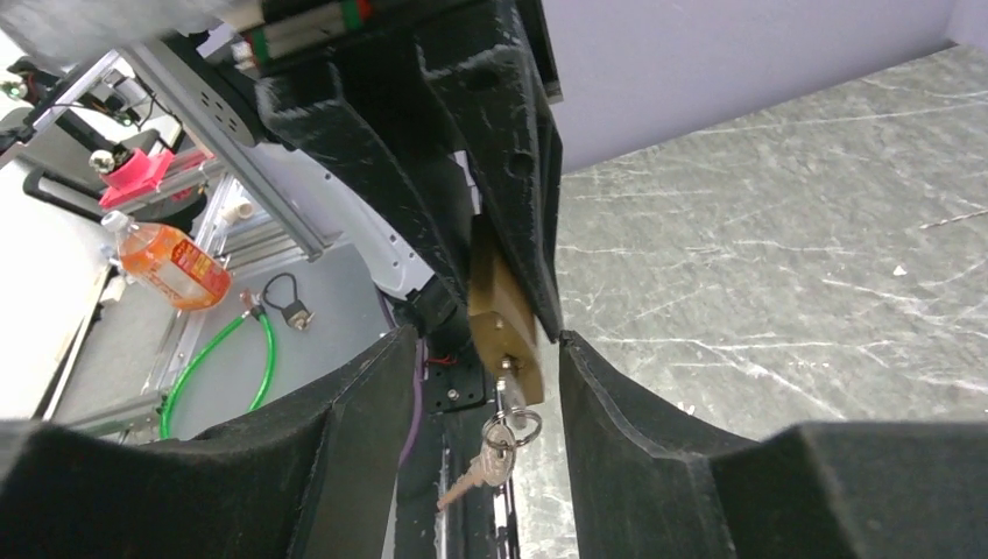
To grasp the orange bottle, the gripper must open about 9.8 centimeters.
